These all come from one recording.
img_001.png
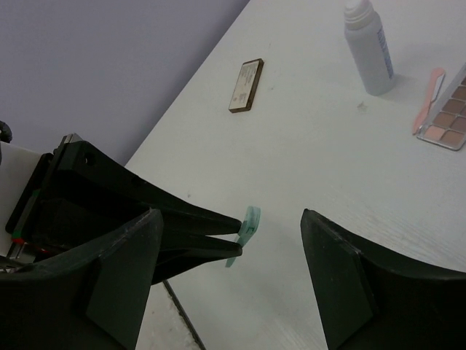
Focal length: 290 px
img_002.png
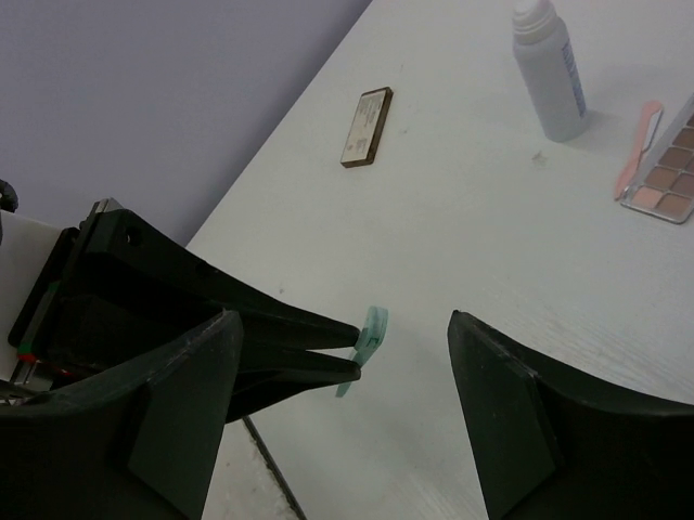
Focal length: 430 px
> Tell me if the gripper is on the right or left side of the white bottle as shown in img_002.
left
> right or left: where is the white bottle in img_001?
right
